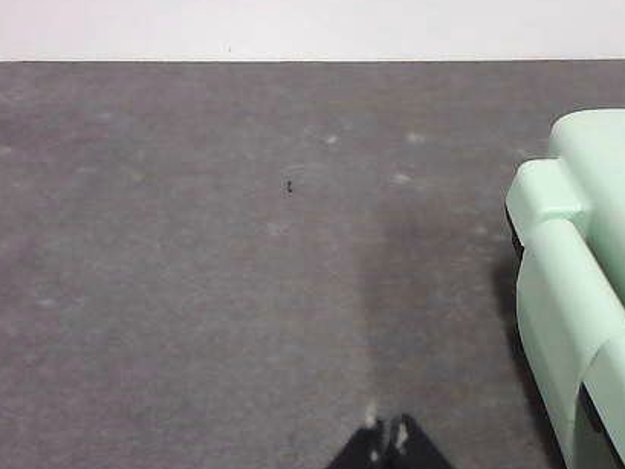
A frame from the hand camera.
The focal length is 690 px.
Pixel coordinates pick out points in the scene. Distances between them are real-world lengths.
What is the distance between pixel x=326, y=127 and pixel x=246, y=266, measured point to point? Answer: 7.9 inches.
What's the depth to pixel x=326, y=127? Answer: 21.6 inches.
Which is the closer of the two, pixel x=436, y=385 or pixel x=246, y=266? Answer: Pixel x=436, y=385.
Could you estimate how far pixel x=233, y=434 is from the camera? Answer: 10.9 inches.
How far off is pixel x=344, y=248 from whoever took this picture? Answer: 15.5 inches.
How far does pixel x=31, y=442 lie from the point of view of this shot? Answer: 11.1 inches.
